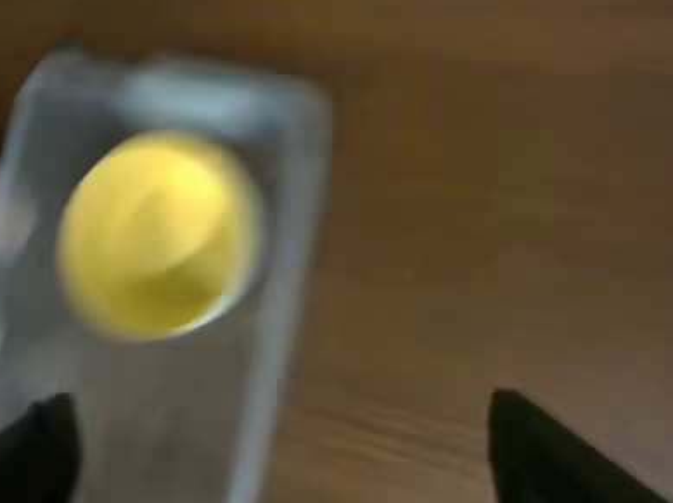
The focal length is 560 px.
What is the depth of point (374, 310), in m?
0.371
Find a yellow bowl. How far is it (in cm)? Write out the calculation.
Position in the image: (158, 234)
Edge pixels: (105, 156), (213, 318)
Apparent size = √((213 − 105)² + (318 − 156)²) = 195 px
True size ≈ 12.3 cm
Distance = focal length × true size ÷ apparent size = 560 × 12.3 ÷ 195 = 35.3 cm
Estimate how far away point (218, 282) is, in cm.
36.3
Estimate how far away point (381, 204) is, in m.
0.379
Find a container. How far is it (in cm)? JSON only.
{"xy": [281, 237], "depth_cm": 39.4}
